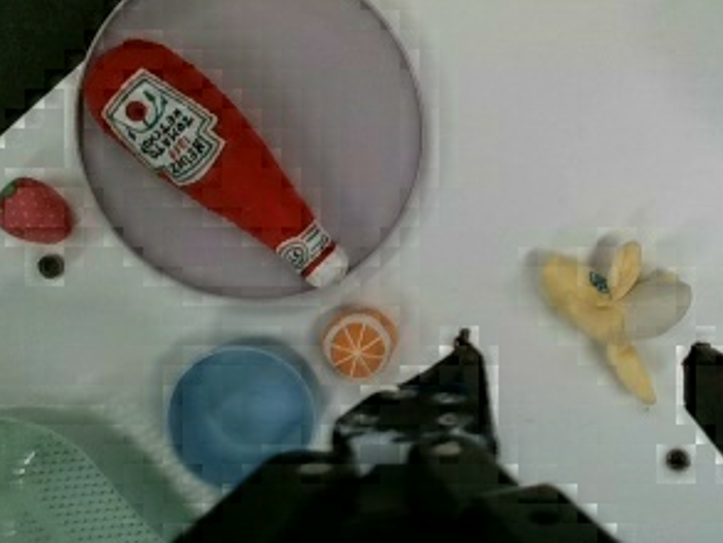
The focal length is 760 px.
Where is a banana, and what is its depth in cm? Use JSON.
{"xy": [610, 304], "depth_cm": 56.8}
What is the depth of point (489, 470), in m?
0.106
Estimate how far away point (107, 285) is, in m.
0.563
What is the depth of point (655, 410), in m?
0.577
